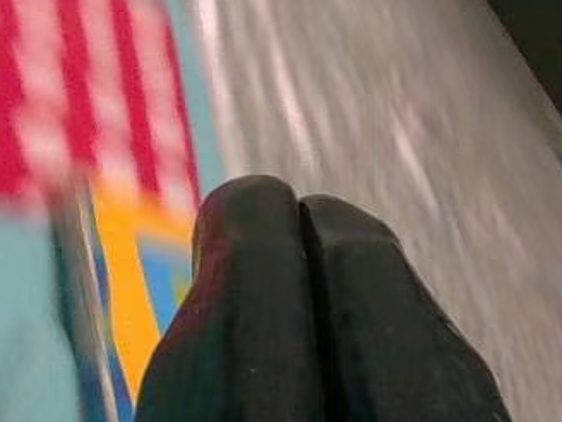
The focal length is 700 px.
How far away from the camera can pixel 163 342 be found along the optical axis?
0.218ft

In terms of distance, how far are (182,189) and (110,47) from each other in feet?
0.187

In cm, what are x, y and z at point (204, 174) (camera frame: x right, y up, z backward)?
(-2.6, 1.3, -24.0)

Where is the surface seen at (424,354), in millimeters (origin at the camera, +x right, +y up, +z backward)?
(13, -13, -64)

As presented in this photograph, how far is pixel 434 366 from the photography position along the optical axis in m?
0.064

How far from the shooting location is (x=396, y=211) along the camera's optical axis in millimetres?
385

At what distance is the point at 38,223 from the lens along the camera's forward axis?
0.550 feet

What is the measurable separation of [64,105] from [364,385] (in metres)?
0.163

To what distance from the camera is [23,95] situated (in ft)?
0.623

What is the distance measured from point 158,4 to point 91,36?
60mm

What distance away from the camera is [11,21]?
20.3 centimetres

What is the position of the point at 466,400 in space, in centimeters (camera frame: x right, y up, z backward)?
(1.6, -1.6, -6.2)

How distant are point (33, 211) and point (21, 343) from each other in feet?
0.120

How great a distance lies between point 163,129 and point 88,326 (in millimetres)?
92

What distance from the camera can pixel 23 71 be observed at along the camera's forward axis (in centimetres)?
19.5

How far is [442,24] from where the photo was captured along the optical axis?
2.684ft

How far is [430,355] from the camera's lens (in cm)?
6.4

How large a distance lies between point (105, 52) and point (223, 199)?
0.160 meters
